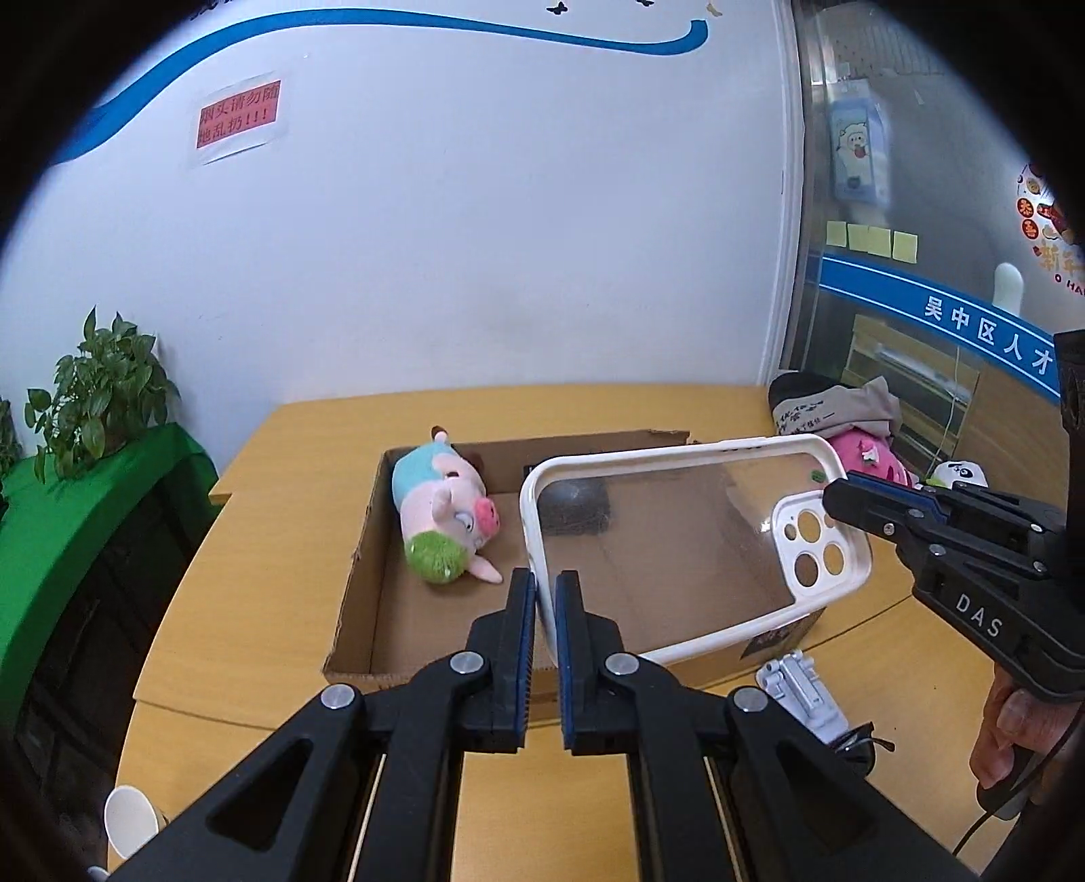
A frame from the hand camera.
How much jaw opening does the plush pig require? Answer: 9.8 cm
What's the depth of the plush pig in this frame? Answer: 40.0 cm
